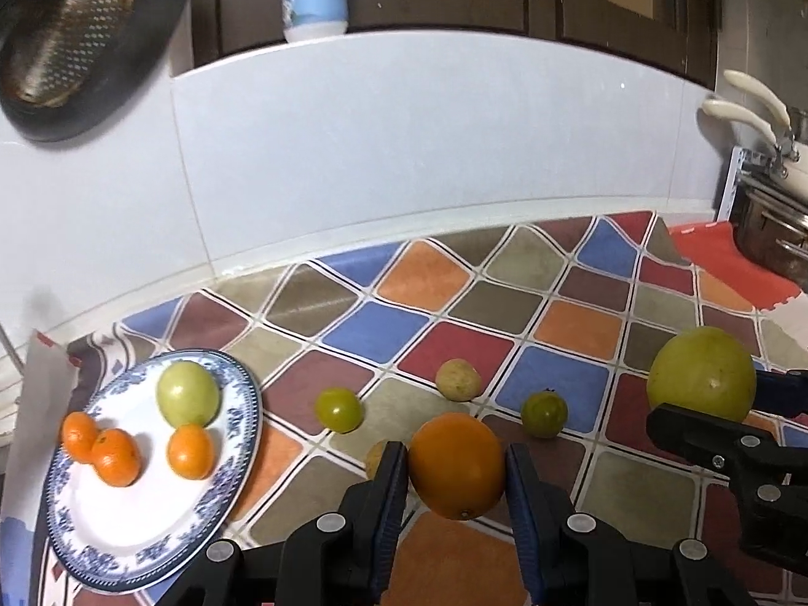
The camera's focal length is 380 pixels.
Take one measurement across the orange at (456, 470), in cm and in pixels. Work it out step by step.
Actual size: about 3.4 cm
Edges: (455, 412), (458, 521)
Size in the image = sqrt((458 - 455)^2 + (521 - 412)^2) = 109 px
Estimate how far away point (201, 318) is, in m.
0.292
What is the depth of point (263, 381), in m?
0.259
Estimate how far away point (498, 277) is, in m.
0.365
